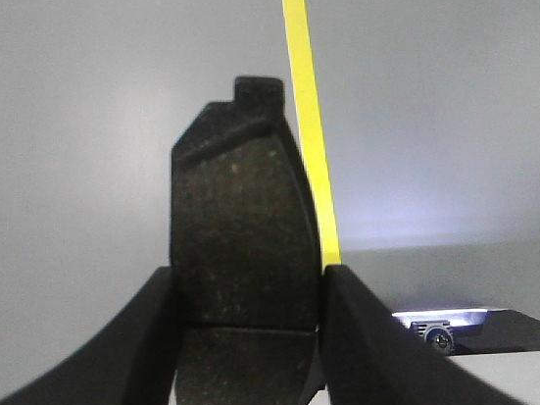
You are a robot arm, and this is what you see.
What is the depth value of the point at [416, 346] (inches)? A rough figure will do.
Roughly 4 inches
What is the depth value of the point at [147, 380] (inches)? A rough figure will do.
Roughly 4 inches
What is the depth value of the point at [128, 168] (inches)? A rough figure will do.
Roughly 39 inches
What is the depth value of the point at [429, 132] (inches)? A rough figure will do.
Roughly 45 inches
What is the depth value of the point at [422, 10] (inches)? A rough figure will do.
Roughly 49 inches
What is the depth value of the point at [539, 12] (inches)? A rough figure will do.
Roughly 56 inches
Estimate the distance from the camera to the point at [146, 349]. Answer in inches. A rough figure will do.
Roughly 4 inches
